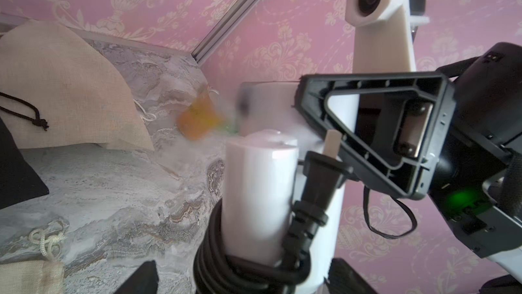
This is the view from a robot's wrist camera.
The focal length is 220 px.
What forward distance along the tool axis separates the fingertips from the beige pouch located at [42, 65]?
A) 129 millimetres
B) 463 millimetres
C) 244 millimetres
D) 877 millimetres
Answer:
C
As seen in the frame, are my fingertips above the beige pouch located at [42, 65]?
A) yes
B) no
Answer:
B
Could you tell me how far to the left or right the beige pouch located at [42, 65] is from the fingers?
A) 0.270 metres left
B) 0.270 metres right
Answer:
A
